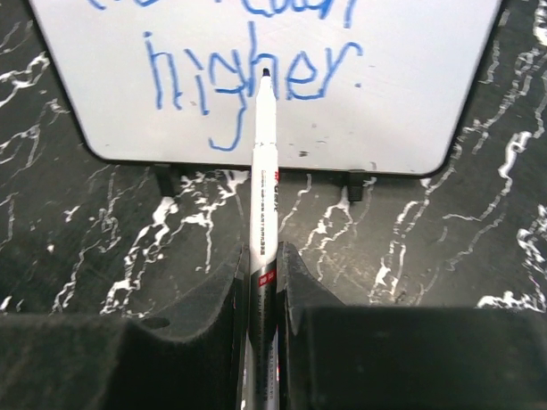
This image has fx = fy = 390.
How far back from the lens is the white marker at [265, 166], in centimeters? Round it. 14 cm
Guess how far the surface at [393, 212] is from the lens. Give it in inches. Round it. 13 in
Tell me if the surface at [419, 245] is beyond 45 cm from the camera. No
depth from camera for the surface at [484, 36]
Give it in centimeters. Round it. 23 cm
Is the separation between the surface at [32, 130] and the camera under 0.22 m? No
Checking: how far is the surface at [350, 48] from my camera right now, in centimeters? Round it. 25 cm
